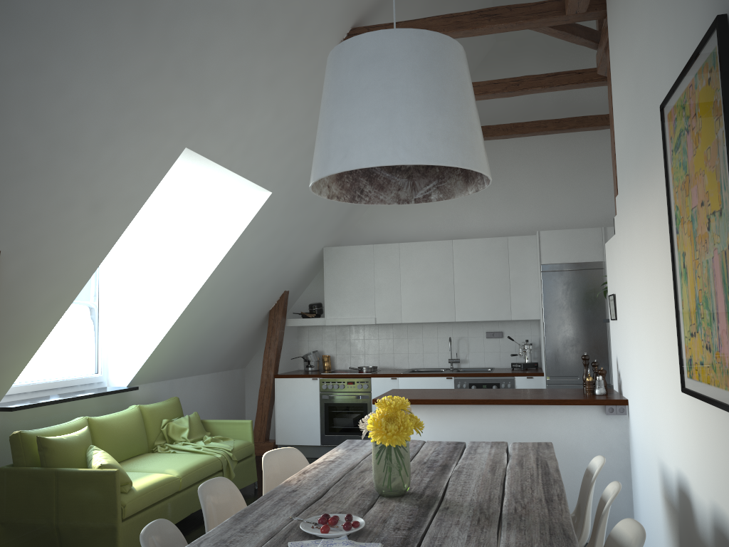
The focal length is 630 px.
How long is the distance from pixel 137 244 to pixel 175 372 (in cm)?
138

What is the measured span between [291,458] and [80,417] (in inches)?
83.4

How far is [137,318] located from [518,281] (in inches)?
152

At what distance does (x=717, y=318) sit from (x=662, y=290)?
3.03 feet

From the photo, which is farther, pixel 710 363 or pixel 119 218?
pixel 119 218

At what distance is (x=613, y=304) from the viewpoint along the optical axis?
441cm

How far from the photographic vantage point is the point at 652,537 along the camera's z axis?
3.44 metres

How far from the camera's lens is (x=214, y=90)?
386 centimetres

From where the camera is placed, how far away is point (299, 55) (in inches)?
171

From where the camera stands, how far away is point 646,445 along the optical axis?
3476 millimetres

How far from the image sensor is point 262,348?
26.1ft

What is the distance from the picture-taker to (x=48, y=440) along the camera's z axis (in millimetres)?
3949

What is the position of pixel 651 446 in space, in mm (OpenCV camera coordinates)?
(1524, 922, 3358)

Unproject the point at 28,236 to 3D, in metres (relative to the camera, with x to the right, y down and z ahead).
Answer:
(-1.81, -0.20, 3.40)

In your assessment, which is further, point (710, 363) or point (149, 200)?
point (149, 200)

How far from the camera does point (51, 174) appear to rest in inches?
128

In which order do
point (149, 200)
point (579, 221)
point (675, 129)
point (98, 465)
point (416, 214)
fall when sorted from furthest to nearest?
point (416, 214) → point (579, 221) → point (149, 200) → point (98, 465) → point (675, 129)

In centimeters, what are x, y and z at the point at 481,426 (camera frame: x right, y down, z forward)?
(79, 104, 428)

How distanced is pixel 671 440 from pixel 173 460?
3.49m

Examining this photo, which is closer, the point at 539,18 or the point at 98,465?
the point at 98,465

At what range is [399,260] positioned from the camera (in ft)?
23.4

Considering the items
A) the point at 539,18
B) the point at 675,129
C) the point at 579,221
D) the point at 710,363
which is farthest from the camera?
the point at 579,221

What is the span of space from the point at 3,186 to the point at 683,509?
3442mm
